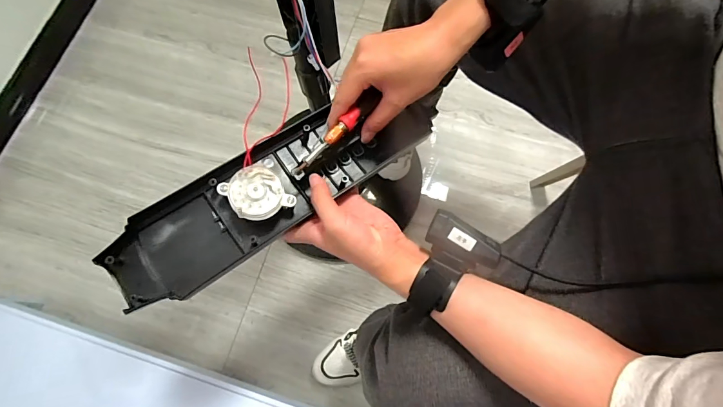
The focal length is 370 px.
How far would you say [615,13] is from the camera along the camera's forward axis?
41.0 cm

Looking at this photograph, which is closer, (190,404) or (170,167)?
(190,404)

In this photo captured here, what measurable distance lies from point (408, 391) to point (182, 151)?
877 millimetres

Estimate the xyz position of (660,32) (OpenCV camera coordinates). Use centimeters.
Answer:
(31.5, -18.0, 39.3)

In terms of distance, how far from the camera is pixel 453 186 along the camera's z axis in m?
0.94

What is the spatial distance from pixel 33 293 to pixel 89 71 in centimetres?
61.7

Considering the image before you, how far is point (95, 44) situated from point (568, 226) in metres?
1.30

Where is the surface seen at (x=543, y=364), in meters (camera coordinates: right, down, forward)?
(0.143, 0.126, 0.293)

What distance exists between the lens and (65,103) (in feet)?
3.41

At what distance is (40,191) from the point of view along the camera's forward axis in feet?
3.19

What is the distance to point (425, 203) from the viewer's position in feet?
3.02

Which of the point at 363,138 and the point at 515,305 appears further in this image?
the point at 363,138

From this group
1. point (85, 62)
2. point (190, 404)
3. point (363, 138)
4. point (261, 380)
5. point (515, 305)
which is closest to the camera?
point (515, 305)

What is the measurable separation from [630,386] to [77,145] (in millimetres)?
1240

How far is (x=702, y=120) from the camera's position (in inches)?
13.54

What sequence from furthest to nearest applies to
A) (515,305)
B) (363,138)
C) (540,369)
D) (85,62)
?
(85,62) > (363,138) > (515,305) > (540,369)

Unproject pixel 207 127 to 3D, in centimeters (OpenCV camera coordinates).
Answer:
(-41.7, -20.6, 100.7)

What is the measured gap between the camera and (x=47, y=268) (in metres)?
0.91

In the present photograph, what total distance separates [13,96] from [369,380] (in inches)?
52.04

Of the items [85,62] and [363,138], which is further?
[85,62]

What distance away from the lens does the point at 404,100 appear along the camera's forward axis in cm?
34.8

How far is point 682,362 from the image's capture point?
0.838 ft

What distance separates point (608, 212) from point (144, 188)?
1.01 m
